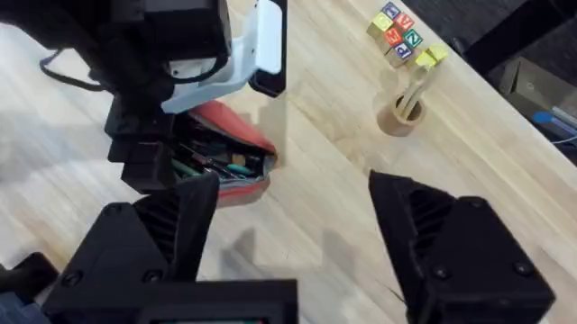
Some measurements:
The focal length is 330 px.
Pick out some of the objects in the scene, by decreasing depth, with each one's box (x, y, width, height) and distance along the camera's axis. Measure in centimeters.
1. cardboard box: [499, 58, 78, 61]; 152.6 cm
2. wooden letter block: [394, 13, 21, 19]; 59.4 cm
3. yellow block: [427, 43, 22, 19]; 59.1 cm
4. wooden letter block: [404, 29, 19, 21]; 58.8 cm
5. yellow block: [372, 13, 22, 19]; 58.6 cm
6. wooden letter block: [367, 13, 27, 27]; 58.6 cm
7. wooden letter block: [385, 27, 18, 20]; 58.3 cm
8. yellow block: [416, 50, 21, 18]; 58.2 cm
9. wooden letter block: [386, 42, 27, 26]; 57.8 cm
10. wooden cup: [377, 96, 49, 41]; 53.3 cm
11. red pencil case: [172, 101, 106, 96]; 46.1 cm

